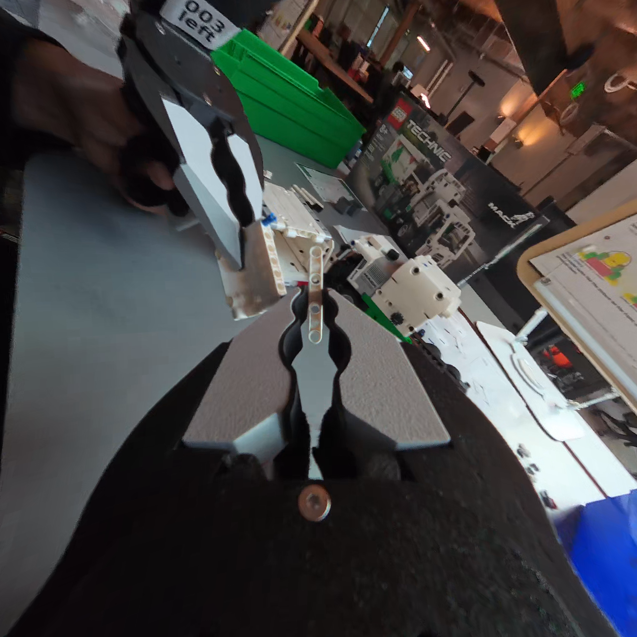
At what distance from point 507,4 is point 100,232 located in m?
6.53

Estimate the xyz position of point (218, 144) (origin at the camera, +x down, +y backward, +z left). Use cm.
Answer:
(-12.1, -18.6, 6.9)

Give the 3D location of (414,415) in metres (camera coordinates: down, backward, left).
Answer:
(0.025, -0.070, -0.025)

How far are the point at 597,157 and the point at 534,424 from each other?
680.0 cm

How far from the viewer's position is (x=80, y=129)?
0.650ft

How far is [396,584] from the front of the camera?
0.04m

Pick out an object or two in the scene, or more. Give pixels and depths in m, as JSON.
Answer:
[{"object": "green bin", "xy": [286, 100], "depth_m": 0.473}, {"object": "white truck model", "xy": [403, 286], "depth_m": 0.259}, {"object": "thin white beam", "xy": [315, 275], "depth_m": 0.147}]

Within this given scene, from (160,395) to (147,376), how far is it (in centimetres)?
1.5

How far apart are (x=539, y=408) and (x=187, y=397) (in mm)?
554

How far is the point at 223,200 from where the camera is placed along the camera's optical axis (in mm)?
165

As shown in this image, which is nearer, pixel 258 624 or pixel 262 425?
pixel 258 624

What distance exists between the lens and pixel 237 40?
53.0cm

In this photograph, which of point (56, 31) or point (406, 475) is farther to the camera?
point (56, 31)

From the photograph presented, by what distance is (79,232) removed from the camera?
20.0 centimetres

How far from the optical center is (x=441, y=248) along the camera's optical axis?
1.620 feet

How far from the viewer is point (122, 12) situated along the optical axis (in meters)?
0.40

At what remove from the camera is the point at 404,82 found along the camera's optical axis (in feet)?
14.14

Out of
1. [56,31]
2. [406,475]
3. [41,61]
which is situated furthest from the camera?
[56,31]
